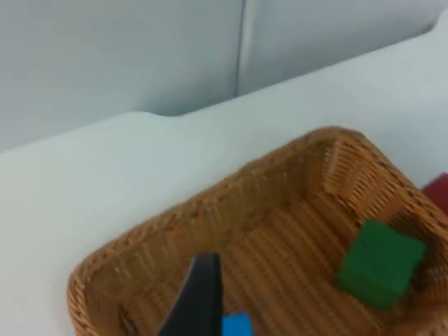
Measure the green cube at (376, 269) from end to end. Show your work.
Physical span ~ 6.5 cm
Edge pixels: (362, 301), (395, 231)
Span in the image = sqrt((395 - 362)**2 + (301 - 231)**2) = 77 px
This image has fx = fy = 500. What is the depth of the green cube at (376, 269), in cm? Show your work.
Distance = focal length * physical span / span in the image = 500 * 6.5 / 77 = 42.2 cm
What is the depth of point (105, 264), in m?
0.40
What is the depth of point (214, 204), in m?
0.43
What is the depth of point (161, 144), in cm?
53.8
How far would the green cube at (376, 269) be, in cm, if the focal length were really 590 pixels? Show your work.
Distance = focal length * physical span / span in the image = 590 * 6.5 / 77 = 49.8 cm
